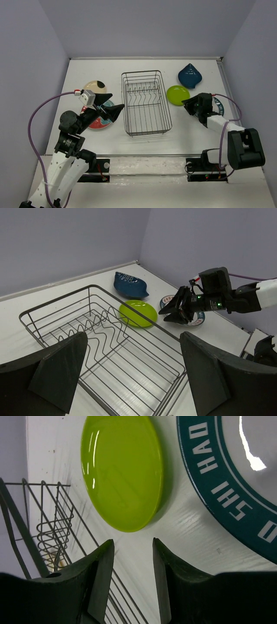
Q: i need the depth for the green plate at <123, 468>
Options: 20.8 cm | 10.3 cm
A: 20.8 cm
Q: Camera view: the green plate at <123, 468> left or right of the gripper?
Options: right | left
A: left
